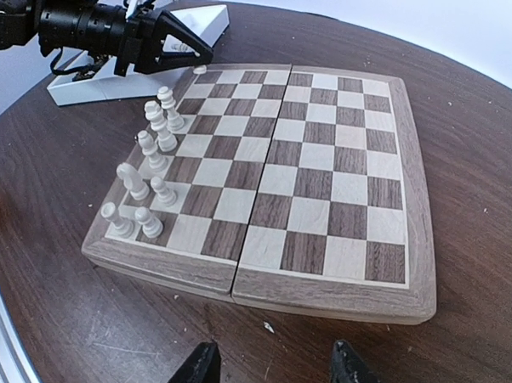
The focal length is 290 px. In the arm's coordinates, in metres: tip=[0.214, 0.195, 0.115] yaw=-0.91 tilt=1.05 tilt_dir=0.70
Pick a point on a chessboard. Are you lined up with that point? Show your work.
Chessboard: pixel (299, 214)
Spot straight below the gripper: (284, 369)
Offset right in the image ≈ 0.017 m
Offset up in the image ≈ 0.110 m
Image right, in the arm's axes = (cos(yaw), sin(yaw)) = (cos(-0.91), sin(-0.91)) = (0.614, -0.790)
Image up, in the arm's axes = (-sin(yaw), cos(yaw)) = (0.790, 0.614)
Move = offset right × image right + offset up × image up = 0.017 × (0.614, -0.790) + 0.110 × (0.790, 0.614) = (0.097, 0.054) m
New position = tip + move = (0.214, 0.195) + (0.097, 0.054) = (0.311, 0.249) m
Distance to move = √(0.097² + 0.054²) = 0.111 m
Lined up (within 0.02 m)? 0.111 ≥ 0.02, so no
